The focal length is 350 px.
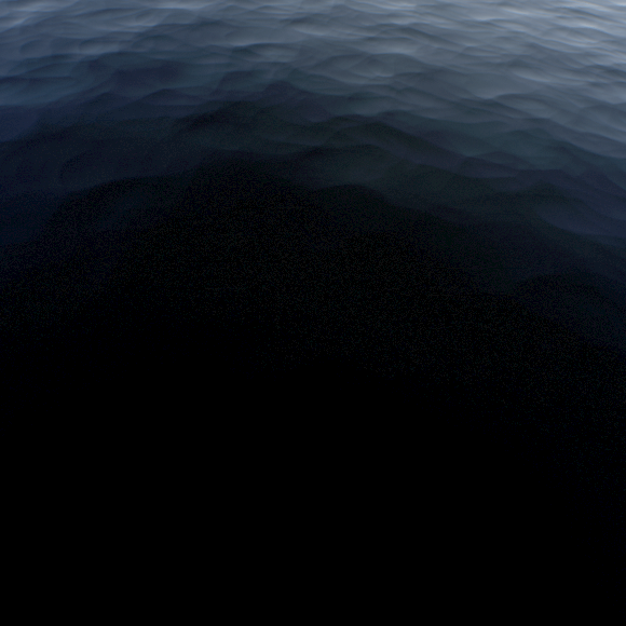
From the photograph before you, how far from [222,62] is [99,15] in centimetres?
1287

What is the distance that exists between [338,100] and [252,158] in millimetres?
9273

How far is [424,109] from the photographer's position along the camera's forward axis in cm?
2434

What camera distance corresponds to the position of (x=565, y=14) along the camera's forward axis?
138ft

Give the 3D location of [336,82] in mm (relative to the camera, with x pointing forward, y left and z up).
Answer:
(25657, -1767, 17093)

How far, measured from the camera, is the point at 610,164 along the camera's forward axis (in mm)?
21929

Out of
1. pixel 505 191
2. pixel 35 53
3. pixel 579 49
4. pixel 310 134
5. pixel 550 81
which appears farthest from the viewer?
pixel 579 49

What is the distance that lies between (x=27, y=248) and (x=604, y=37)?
57.6 meters

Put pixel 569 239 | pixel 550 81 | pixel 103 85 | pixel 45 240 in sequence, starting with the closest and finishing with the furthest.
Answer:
pixel 45 240 → pixel 569 239 → pixel 103 85 → pixel 550 81

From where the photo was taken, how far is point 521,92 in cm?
2743

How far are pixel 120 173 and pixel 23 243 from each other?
223 inches

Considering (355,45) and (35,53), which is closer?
(35,53)

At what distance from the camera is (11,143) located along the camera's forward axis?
1845 cm

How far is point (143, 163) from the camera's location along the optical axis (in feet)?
60.0

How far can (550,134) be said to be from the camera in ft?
77.5

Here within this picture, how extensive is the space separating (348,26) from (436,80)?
12218 millimetres

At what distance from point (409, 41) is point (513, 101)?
12469mm

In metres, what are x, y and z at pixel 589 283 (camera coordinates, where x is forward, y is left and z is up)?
(15.60, -12.82, 1.40)

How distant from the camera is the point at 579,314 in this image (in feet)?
47.5

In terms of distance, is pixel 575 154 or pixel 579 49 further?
pixel 579 49

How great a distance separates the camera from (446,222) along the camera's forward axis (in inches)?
683

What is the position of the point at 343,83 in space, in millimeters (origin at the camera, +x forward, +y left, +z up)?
(25655, -2327, 17023)

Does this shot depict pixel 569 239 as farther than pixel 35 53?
No
